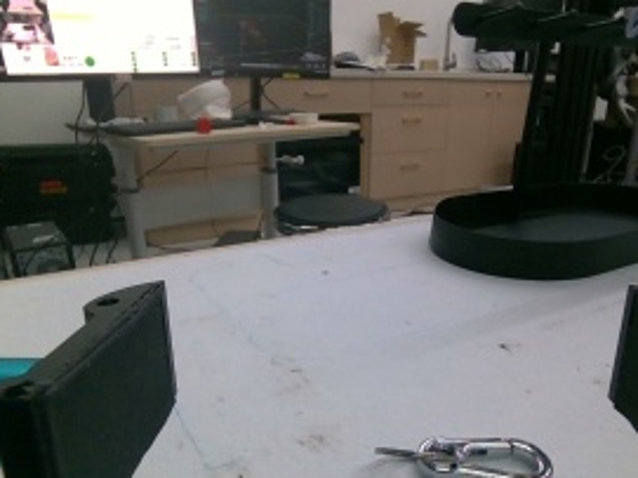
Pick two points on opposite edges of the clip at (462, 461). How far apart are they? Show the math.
Physical size ≈ 6.4 cm
Edge pixels: (377, 453), (551, 470)
Apparent size = √((551 - 377)² + (470 - 453)²) = 175 px
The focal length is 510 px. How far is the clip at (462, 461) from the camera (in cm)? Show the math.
Depth = focal length · physical size / apparent size = 510 · 6.4 / 175 = 18.7 cm
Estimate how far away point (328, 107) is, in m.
2.616
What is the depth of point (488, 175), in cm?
332.2
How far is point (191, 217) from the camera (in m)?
1.936
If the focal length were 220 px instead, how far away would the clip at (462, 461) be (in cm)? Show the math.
Depth = focal length · physical size / apparent size = 220 · 6.4 / 175 = 8.0 cm
